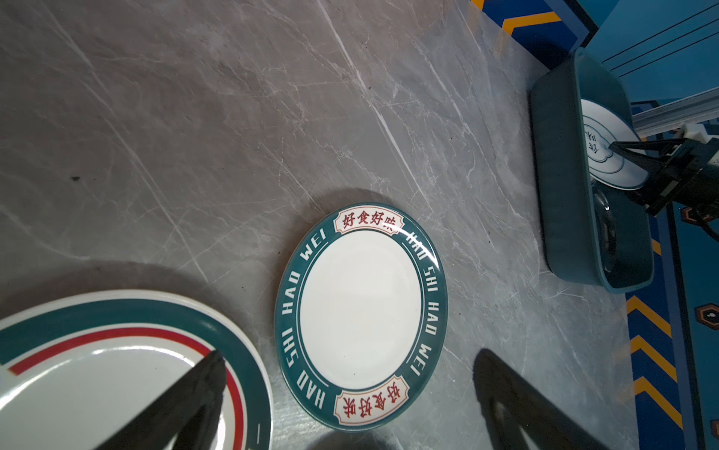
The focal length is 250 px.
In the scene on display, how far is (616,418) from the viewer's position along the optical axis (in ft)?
1.574

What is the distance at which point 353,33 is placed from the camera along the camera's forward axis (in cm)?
26.9

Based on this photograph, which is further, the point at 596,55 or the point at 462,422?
the point at 596,55

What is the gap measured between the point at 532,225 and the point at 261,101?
16.80 inches

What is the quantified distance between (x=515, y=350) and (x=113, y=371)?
1.401 ft

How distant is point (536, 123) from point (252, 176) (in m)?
0.461

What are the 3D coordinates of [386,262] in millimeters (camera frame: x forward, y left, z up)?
(253, -35, -39)

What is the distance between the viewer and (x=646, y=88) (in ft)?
1.785

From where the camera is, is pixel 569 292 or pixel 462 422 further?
pixel 569 292

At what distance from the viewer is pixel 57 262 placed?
0.482 feet

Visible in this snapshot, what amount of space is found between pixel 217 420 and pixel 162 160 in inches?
6.38

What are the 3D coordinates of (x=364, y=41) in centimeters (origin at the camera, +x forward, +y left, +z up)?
(27.6, -1.5, 18.4)

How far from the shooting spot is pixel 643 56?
1.547ft

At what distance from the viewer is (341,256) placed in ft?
0.747

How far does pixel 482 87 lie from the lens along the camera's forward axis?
1.234 ft

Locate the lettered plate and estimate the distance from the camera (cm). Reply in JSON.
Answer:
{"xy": [362, 312], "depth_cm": 23.9}

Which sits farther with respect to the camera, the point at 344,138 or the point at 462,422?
the point at 462,422

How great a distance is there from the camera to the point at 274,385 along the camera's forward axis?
0.195m
